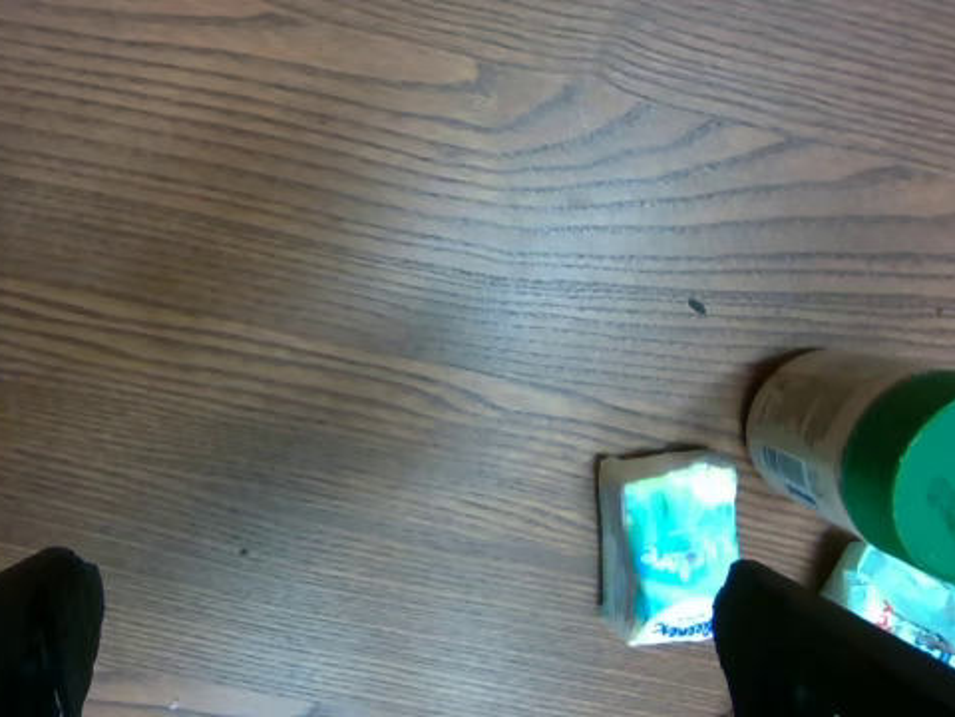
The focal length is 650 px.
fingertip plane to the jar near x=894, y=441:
0.10 m
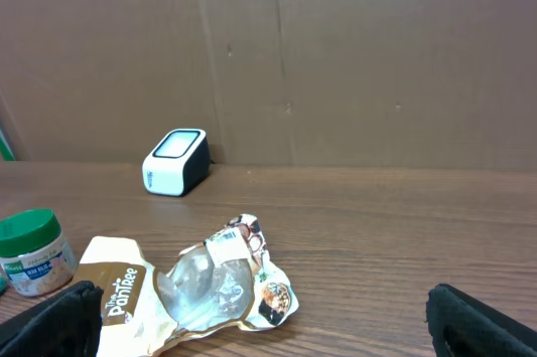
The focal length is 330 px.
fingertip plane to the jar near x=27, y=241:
0.22 m
